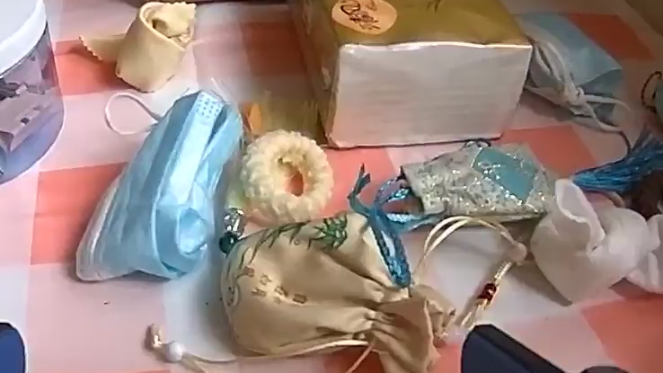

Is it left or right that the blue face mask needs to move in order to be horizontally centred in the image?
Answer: right
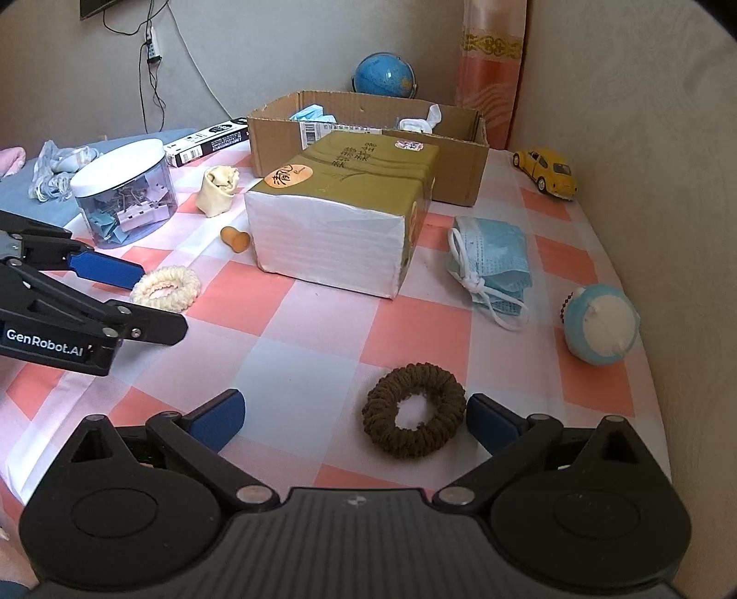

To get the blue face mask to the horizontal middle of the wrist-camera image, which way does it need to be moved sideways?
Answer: left
